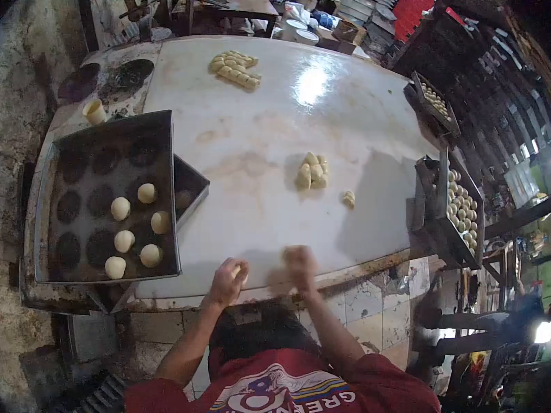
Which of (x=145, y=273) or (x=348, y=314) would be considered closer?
(x=145, y=273)

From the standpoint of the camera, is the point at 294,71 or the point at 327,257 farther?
the point at 294,71

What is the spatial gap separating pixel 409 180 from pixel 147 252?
980mm

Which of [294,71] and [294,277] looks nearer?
[294,277]

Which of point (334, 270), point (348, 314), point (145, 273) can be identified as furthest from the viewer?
point (348, 314)

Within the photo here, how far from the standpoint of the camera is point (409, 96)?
106.5 cm

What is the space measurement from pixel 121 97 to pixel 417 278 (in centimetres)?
265.8

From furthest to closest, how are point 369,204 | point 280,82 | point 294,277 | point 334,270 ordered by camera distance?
point 280,82 > point 369,204 > point 334,270 > point 294,277

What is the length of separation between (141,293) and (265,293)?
1.033 feet

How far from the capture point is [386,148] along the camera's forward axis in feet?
2.655

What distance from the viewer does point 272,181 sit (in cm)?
61.4

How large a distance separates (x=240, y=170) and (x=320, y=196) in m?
0.250

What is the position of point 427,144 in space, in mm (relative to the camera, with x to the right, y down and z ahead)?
(876, -355, 943)

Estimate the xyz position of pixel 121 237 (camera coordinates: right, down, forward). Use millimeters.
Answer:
(-322, 64, 356)

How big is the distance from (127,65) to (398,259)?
4.409ft

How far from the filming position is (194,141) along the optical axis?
0.588 m

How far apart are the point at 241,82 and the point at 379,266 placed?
819mm

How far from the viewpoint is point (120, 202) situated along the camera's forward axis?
384mm

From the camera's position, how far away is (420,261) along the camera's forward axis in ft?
6.147

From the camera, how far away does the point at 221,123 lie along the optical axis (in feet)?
2.070

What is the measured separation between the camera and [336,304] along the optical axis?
1.524 meters

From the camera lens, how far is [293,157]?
658 mm

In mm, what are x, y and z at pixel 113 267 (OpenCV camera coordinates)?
(-328, 125, 325)
